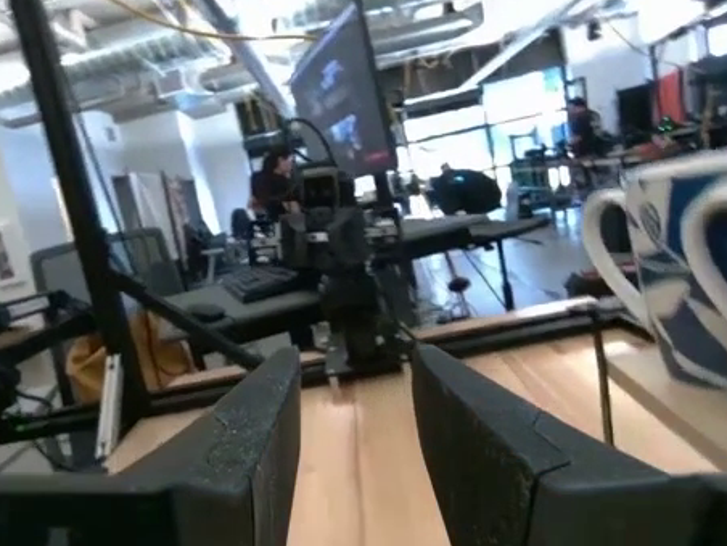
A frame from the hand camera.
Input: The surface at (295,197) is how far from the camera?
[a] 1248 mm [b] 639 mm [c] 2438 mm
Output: [b] 639 mm
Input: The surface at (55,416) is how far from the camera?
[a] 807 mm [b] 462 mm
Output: [a] 807 mm
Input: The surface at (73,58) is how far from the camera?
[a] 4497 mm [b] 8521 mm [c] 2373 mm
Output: [a] 4497 mm
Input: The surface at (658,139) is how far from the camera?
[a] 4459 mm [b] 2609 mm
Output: [a] 4459 mm
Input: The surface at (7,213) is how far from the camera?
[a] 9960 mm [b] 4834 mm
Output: [b] 4834 mm
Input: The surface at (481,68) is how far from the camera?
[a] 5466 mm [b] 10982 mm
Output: [a] 5466 mm
